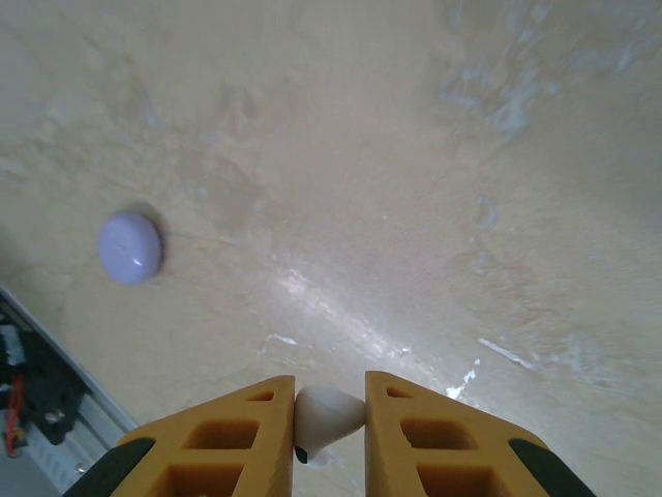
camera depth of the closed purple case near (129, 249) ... 10.5 in
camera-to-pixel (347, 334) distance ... 8.8 in
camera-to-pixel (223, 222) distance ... 10.0 in
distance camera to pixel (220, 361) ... 10.5 in
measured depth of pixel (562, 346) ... 7.0 in
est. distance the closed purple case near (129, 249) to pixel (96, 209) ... 2.6 in
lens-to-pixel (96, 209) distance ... 12.0 in
